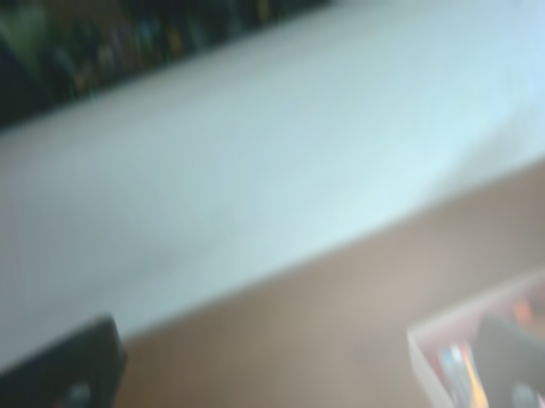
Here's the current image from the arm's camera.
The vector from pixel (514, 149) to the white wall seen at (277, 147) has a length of 46.5 centimeters.
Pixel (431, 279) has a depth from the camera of 57.1 centimeters.
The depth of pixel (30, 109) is 48.7 centimeters.
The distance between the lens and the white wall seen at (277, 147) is 55.9 centimeters.
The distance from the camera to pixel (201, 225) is 60.6 centimeters.
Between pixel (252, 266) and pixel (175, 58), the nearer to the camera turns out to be pixel (175, 58).
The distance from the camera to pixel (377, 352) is 51.3 centimeters.
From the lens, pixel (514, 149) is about 66.6 centimeters away.
